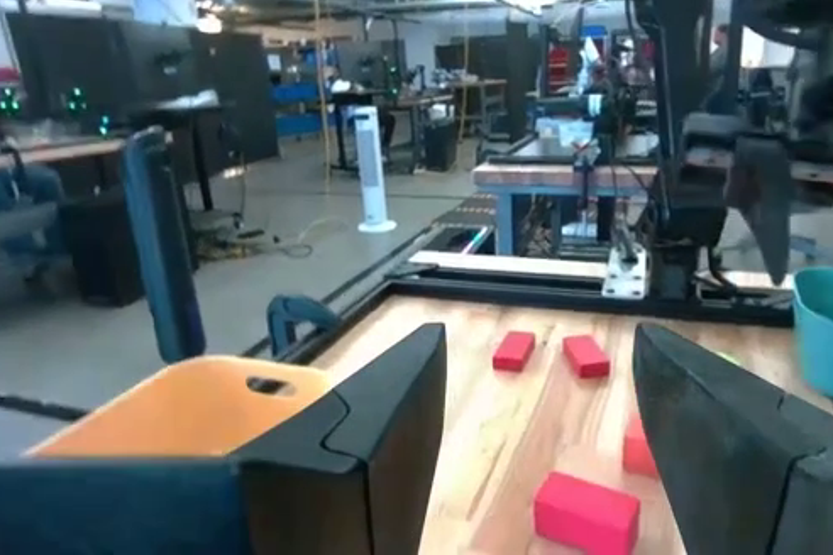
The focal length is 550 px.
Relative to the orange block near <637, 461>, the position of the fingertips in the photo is higher.
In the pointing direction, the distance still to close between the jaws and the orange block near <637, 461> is 229 mm.
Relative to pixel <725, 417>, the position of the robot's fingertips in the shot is higher.
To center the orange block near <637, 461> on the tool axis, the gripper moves 92 mm to the right and 223 mm down.
